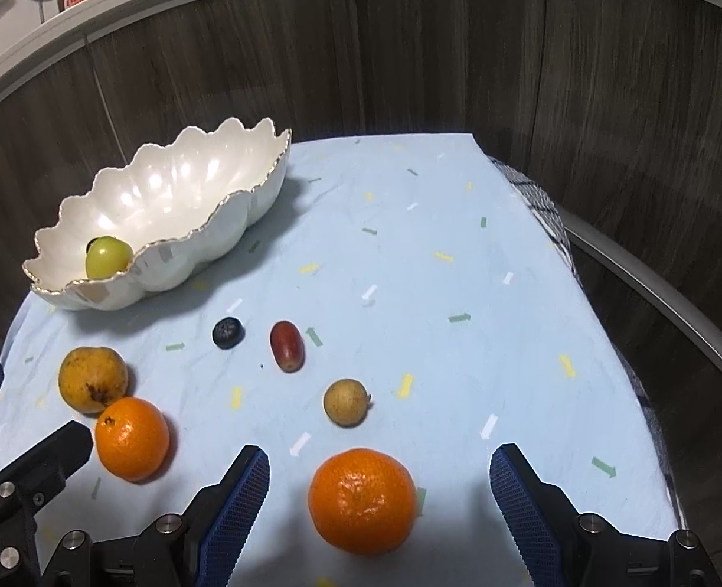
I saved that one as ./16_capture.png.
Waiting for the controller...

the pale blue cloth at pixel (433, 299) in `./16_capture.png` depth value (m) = 0.232
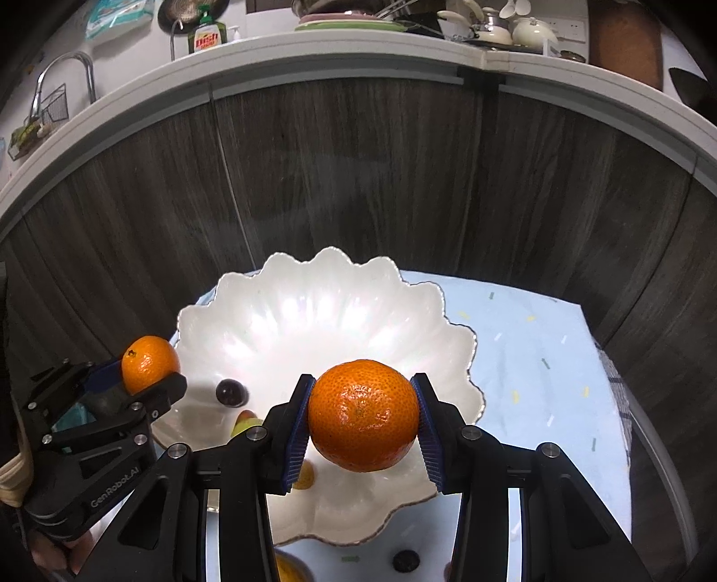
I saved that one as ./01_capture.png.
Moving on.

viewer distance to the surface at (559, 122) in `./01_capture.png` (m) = 0.249
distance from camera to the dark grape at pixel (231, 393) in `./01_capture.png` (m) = 0.224
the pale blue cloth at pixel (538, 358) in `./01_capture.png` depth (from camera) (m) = 0.267
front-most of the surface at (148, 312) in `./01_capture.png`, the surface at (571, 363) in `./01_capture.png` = surface at (571, 363) in `./01_capture.png`
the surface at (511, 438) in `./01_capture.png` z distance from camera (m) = 0.211
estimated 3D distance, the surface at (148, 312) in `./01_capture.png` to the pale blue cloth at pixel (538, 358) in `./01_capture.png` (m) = 0.614
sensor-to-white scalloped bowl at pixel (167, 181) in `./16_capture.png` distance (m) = 0.385
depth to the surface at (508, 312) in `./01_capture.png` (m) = 0.317
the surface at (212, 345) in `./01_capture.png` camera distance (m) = 0.258
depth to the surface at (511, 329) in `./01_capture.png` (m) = 0.299
